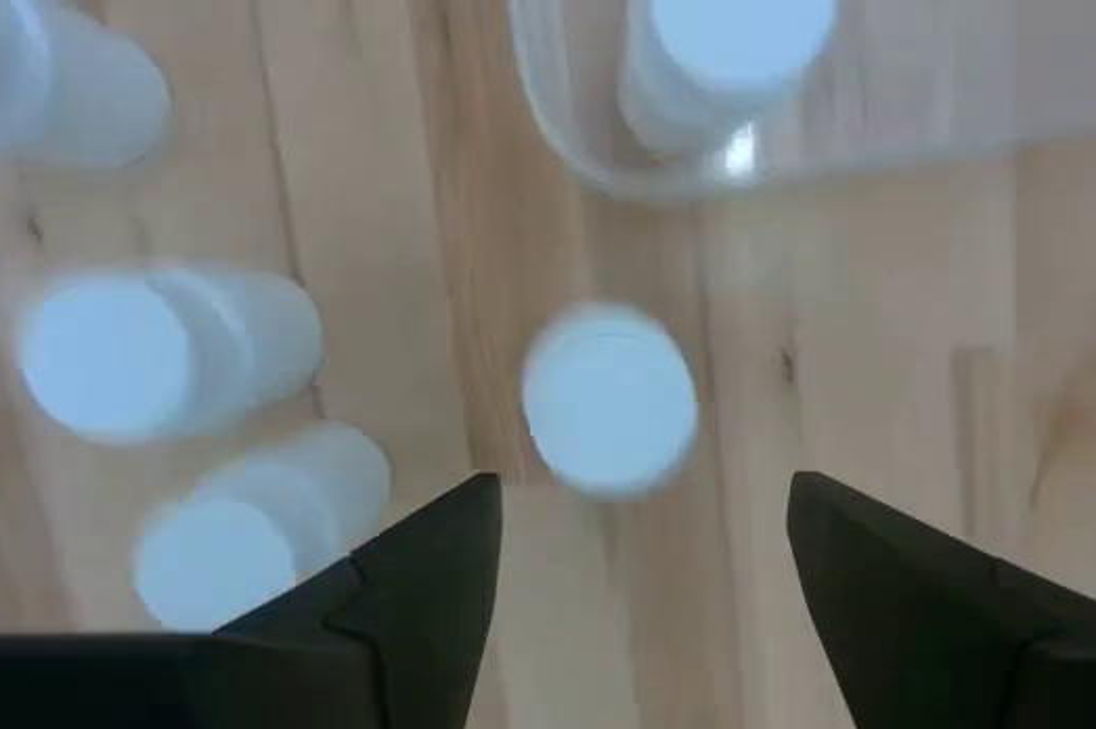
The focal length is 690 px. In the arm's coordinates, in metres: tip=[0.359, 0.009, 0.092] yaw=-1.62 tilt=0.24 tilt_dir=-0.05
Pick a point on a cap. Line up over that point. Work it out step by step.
Cap: at (610, 390)
Where the gripper would land: (630, 452)
Offset right in the image ≈ -0.005 m
Offset up in the image ≈ 0.013 m
Image right, in the arm's axes = (cos(yaw), sin(yaw)) = (cos(-1.62), sin(-1.62)) = (-0.049, -0.999)
Image up, in the arm's axes = (-sin(yaw), cos(yaw)) = (0.999, -0.049)
Move = offset right × image right + offset up × image up = -0.005 × (-0.049, -0.999) + 0.013 × (0.999, -0.049) = (0.013, 0.004) m
Target = tip + move = (0.359, 0.009) + (0.013, 0.004) = (0.372, 0.013) m
Length of the move = √(0.013² + 0.004²) = 0.014 m
Lined up before the move (within 0.02 m)? 0.014 < 0.02, so yes
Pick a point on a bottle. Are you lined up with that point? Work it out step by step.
Bottle: at (164, 348)
Where the gripper would land: (630, 452)
Offset right in the image ≈ -0.096 m
Offset up in the image ≈ 0.021 m
Image right, in the arm's axes = (cos(yaw), sin(yaw)) = (cos(-1.62), sin(-1.62)) = (-0.049, -0.999)
Image up, in the arm's axes = (-sin(yaw), cos(yaw)) = (0.999, -0.049)
Move = offset right × image right + offset up × image up = -0.096 × (-0.049, -0.999) + 0.021 × (0.999, -0.049) = (0.026, 0.095) m
Target = tip + move = (0.359, 0.009) + (0.026, 0.095) = (0.385, 0.104) m
Length of the move = √(0.026² + 0.095²) = 0.098 m
Lined up (within 0.02 m)? 0.098 ≥ 0.02, so no
